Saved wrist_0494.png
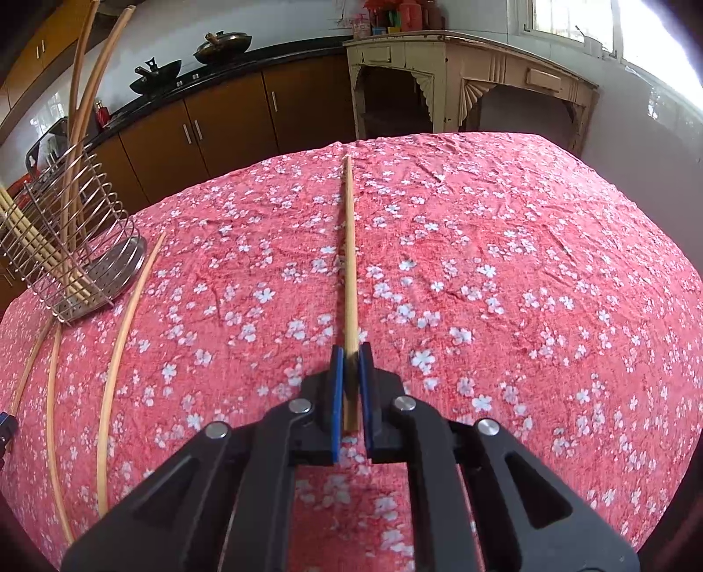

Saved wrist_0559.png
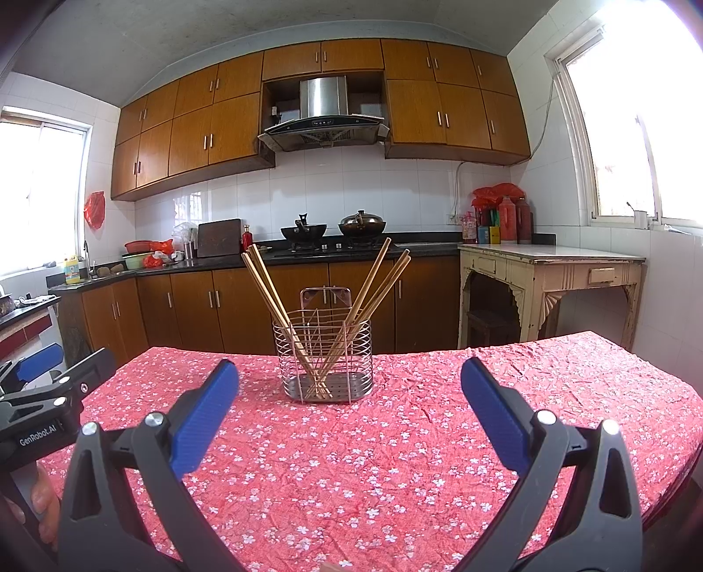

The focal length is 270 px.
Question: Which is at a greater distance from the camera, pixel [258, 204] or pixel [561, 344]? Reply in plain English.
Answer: Pixel [258, 204] lies farther out.

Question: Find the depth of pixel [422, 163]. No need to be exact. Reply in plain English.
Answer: About 191 centimetres from the camera.

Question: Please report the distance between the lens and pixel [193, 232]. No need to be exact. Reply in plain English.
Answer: I'd estimate 201 centimetres.

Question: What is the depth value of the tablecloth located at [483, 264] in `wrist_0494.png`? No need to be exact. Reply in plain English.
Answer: The tablecloth located at [483, 264] in `wrist_0494.png` sits about 16 centimetres away.

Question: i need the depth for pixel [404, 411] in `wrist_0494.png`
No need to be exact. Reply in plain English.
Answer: Estimated at 7 centimetres.

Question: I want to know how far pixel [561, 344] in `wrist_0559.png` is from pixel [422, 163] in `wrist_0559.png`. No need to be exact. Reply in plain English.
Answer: Looks like 181 centimetres.

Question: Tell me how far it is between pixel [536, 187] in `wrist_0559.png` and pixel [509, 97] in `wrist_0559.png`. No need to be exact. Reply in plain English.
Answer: It comes to 75 centimetres.

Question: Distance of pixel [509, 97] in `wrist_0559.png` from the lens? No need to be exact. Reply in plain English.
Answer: It's about 143 centimetres away.

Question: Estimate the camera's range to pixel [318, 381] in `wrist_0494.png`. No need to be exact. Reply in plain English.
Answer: It's about 9 centimetres away.

